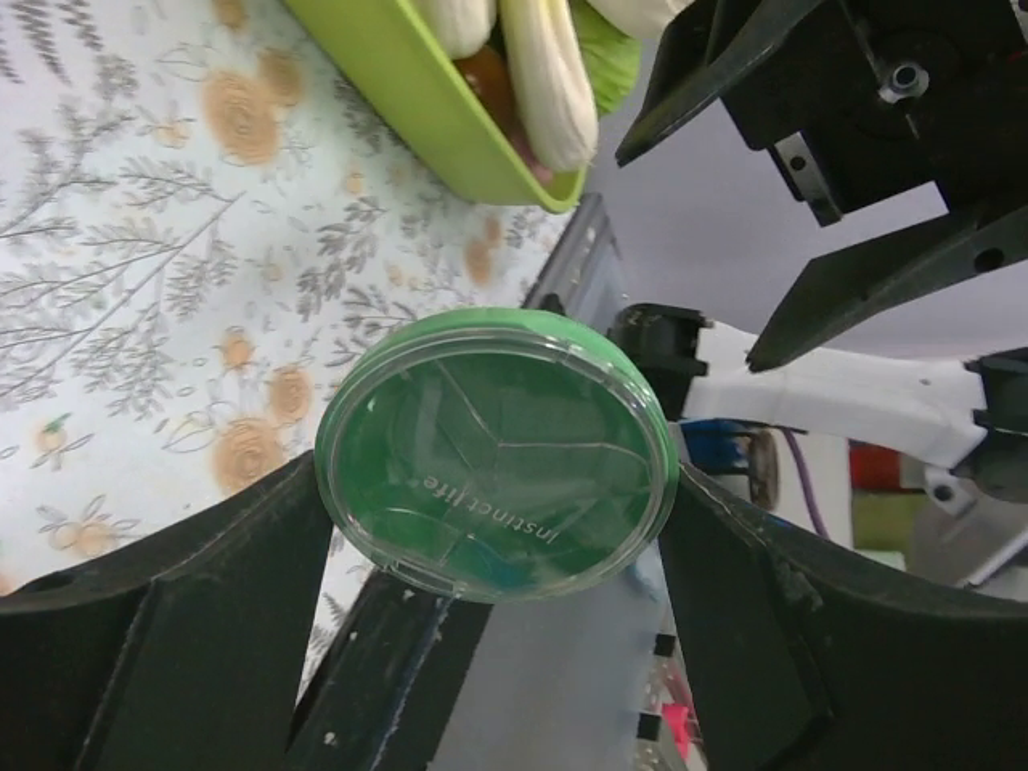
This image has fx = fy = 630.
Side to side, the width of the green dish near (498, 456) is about 7.0cm.
